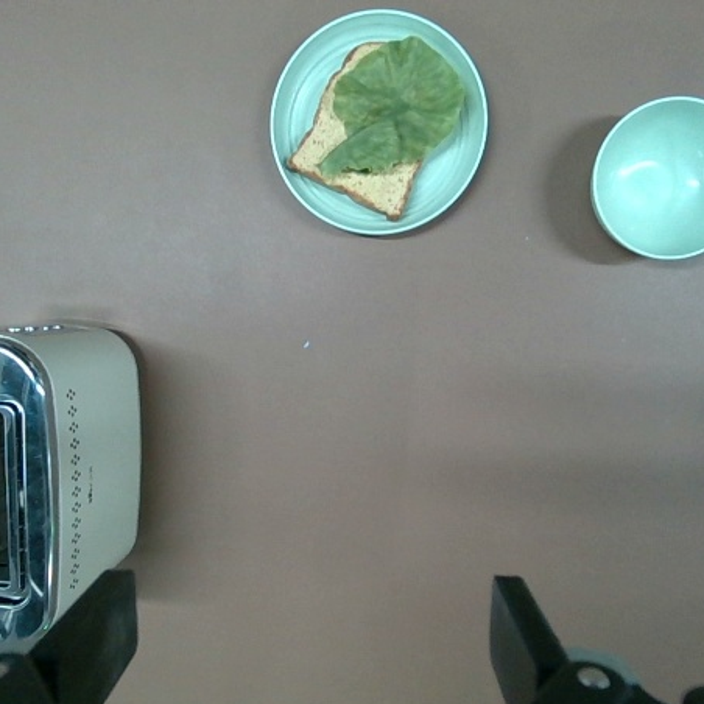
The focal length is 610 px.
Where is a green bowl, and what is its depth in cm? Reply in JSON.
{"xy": [675, 170], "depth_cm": 54.4}
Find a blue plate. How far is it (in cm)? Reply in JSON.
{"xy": [446, 175], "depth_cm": 56.4}
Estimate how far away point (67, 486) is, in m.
0.469
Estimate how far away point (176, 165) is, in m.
0.586
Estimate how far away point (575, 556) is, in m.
0.606
